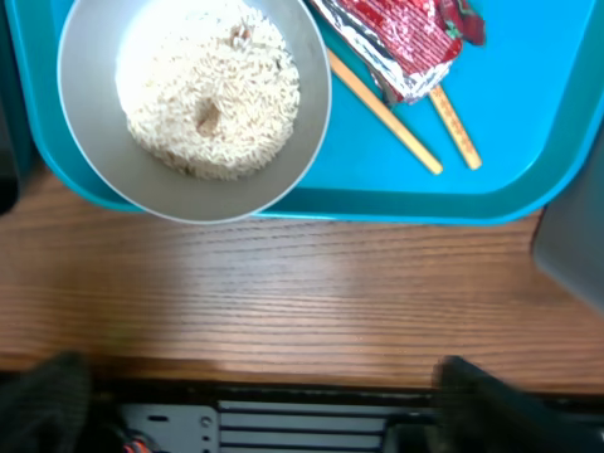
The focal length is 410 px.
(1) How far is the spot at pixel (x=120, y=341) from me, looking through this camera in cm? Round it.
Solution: 29
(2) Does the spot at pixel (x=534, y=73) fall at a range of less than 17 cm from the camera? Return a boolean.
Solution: false
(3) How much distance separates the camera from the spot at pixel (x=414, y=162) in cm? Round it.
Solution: 25
